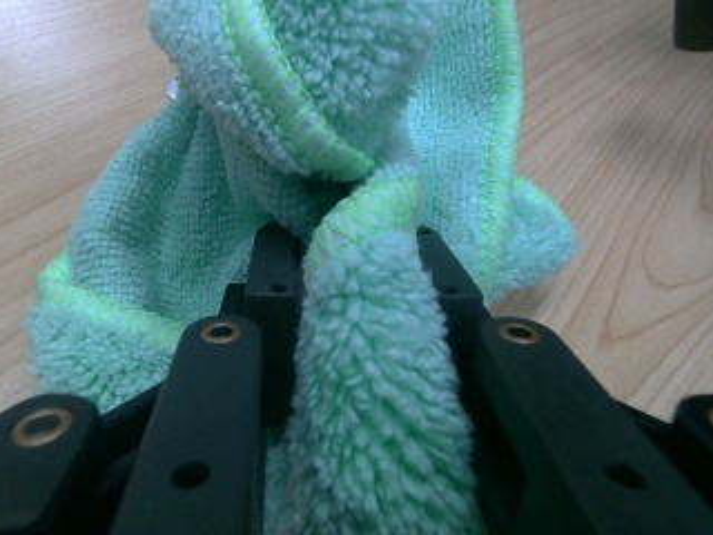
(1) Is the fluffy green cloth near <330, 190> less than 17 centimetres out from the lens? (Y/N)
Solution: Y
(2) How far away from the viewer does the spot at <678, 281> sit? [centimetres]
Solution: about 15.6 centimetres
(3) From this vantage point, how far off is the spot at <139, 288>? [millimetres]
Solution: about 98 millimetres
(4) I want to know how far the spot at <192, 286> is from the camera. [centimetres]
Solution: about 10.4 centimetres
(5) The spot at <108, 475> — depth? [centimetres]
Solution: about 5.8 centimetres
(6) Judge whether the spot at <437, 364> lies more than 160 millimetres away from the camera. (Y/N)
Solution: N
